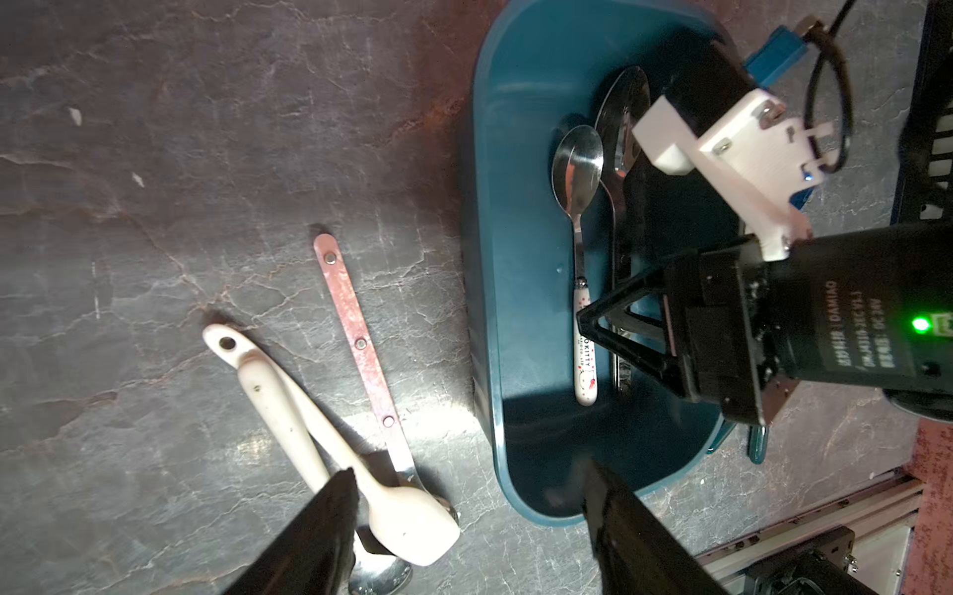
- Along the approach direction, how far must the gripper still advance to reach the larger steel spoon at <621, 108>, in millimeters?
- Still 169 millimeters.
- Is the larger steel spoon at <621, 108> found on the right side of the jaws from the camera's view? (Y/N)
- Y
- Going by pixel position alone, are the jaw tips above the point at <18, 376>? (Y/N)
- N.
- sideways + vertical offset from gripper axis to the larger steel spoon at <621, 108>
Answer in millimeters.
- The gripper should go 91 millimeters to the right and 91 millimeters up.
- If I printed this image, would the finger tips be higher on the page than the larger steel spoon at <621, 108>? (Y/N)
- N.
